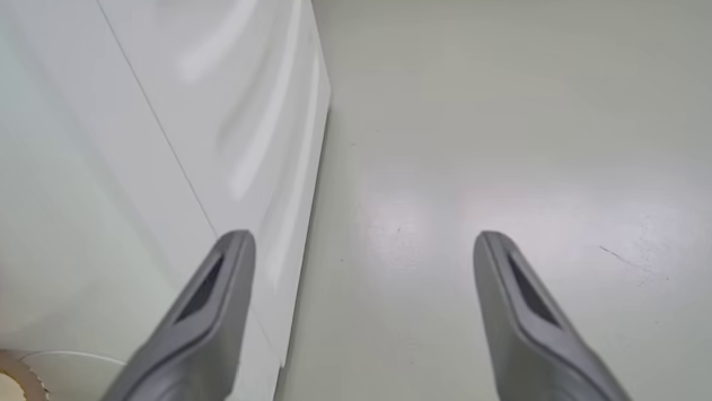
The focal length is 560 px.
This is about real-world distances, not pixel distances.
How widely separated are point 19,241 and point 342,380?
26.4cm

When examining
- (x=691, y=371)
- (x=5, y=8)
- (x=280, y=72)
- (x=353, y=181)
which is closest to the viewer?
(x=5, y=8)

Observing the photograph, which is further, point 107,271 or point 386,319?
point 386,319

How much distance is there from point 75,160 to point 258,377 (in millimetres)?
223

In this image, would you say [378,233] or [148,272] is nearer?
[148,272]

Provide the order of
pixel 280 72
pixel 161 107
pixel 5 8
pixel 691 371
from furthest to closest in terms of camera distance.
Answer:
pixel 280 72, pixel 691 371, pixel 161 107, pixel 5 8

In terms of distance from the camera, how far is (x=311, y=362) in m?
0.463

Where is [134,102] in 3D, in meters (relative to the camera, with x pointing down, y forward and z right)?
(-0.045, 0.250, -0.102)

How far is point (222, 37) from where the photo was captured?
0.351 meters

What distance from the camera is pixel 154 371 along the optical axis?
71mm

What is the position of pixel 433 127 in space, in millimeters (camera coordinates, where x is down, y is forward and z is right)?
(-85, 640, 89)

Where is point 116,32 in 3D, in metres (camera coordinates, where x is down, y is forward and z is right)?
(-0.074, 0.235, -0.106)

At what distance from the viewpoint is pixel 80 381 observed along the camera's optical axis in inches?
15.27

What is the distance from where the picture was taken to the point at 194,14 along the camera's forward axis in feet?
1.021

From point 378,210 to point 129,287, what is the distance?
1.013ft

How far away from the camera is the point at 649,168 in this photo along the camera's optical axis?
54.1 cm

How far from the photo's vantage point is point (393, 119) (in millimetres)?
663

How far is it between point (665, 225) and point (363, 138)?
0.319 m

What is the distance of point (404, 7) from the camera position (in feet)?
2.766

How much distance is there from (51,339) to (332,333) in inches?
8.52

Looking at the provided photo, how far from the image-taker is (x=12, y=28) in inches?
7.16

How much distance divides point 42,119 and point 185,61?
10.4 centimetres

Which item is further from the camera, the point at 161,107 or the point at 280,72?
the point at 280,72
